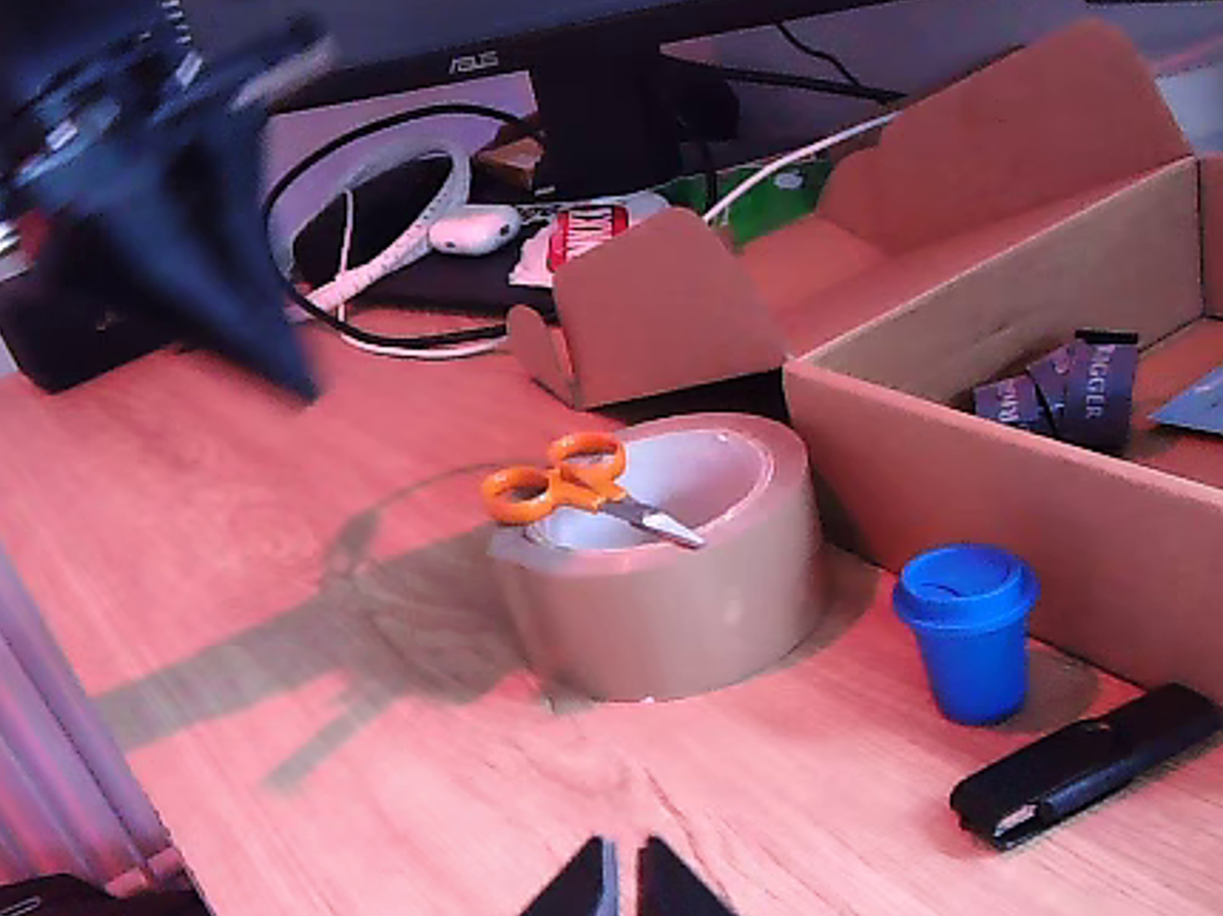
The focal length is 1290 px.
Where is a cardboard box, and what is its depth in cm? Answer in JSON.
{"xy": [1156, 428], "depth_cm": 46.2}
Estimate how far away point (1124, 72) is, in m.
0.51
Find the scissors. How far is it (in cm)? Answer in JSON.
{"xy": [584, 482], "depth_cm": 42.8}
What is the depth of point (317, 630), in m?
0.51
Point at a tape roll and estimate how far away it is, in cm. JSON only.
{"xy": [658, 601], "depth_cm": 38.5}
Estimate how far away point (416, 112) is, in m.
0.97
